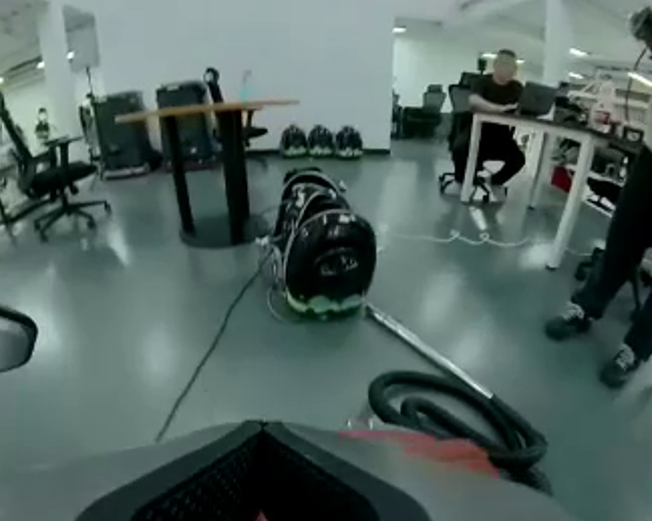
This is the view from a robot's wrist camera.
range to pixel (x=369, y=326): 3.4 ft
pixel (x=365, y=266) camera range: 3.1 ft
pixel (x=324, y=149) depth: 12.0 ft
